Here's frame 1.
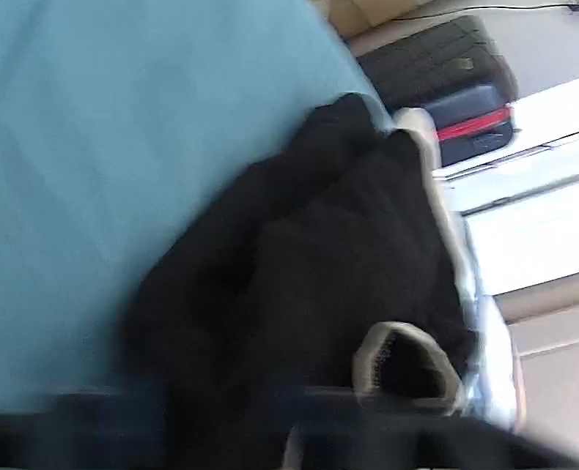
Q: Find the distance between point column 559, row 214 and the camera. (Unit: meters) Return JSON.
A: {"estimate_m": 2.622}
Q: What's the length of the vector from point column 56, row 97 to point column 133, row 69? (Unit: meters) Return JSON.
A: {"estimate_m": 0.046}
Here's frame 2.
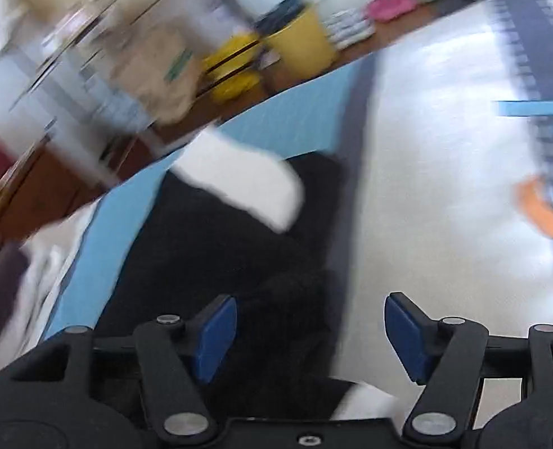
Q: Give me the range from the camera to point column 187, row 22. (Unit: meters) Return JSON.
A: {"estimate_m": 1.713}
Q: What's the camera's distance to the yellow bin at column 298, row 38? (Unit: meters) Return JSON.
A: {"estimate_m": 1.310}
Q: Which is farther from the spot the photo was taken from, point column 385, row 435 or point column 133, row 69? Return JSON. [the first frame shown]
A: {"estimate": "point column 133, row 69"}
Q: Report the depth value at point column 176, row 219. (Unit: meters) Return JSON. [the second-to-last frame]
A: {"estimate_m": 0.198}
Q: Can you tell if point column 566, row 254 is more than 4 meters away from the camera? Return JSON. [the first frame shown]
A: {"estimate": false}
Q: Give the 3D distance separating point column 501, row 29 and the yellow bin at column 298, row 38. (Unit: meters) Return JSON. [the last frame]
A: {"estimate_m": 1.105}
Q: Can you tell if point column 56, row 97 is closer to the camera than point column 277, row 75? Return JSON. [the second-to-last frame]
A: {"estimate": true}
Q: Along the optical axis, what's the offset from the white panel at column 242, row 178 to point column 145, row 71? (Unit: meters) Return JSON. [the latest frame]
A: {"estimate_m": 1.131}
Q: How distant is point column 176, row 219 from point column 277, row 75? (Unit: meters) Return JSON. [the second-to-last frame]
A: {"estimate_m": 0.149}
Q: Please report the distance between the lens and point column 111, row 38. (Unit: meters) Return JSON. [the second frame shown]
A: {"estimate_m": 1.720}
